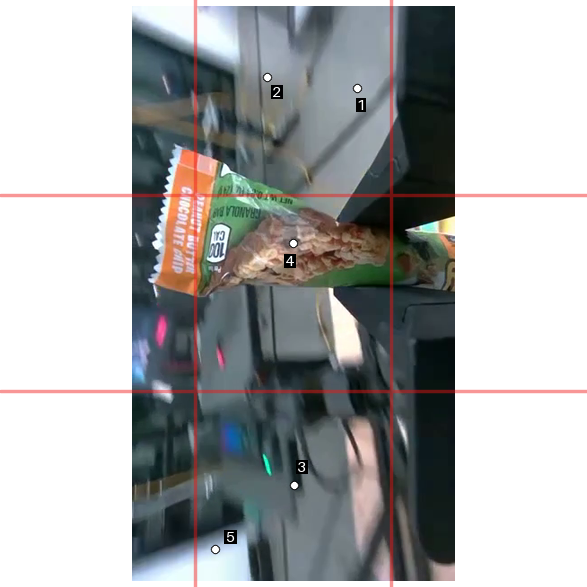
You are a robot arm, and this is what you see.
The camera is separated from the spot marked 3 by 78.9 centimetres.
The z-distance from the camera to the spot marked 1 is 200.5 centimetres.
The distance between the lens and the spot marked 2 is 343.5 centimetres.
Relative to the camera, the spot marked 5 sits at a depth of 264.1 centimetres.
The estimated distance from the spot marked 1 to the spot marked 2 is 196.9 centimetres.
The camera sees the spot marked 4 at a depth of 8.5 centimetres.
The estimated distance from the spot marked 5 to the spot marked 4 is 356.7 centimetres.
